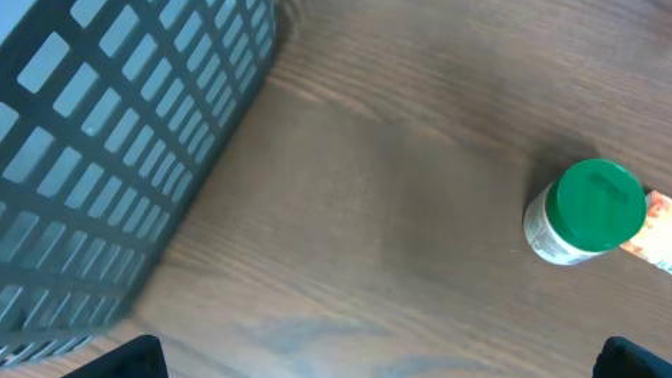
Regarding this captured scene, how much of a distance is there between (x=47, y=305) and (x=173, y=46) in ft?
0.543

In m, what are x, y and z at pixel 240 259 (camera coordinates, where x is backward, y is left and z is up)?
(-0.409, 0.081, -0.061)

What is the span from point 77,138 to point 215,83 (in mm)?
131

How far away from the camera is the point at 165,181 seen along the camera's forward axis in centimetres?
34.4

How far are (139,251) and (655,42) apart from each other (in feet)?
1.702

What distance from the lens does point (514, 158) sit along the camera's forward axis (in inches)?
16.52

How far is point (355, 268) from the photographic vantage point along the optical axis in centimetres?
39.9

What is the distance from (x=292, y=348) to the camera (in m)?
0.383

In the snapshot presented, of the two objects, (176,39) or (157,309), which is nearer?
(176,39)

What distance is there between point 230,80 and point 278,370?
234mm

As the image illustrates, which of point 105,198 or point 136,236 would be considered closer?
point 105,198

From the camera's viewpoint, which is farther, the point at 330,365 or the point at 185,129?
the point at 330,365

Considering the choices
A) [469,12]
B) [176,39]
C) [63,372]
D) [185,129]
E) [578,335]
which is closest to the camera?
[176,39]

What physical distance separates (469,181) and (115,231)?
0.937 feet

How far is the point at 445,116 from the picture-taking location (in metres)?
0.438

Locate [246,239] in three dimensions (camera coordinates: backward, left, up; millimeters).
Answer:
(-414, 77, -44)

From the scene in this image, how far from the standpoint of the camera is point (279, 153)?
0.437 meters

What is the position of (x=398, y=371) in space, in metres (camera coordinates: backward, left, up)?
(-0.371, -0.051, -0.148)

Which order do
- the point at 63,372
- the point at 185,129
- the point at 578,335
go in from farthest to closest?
the point at 63,372 → the point at 578,335 → the point at 185,129

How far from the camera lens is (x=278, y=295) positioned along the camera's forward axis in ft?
1.303

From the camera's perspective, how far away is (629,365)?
3.02 inches

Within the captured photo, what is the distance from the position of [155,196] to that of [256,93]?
0.161m

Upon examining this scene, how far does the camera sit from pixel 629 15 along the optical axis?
0.460 meters
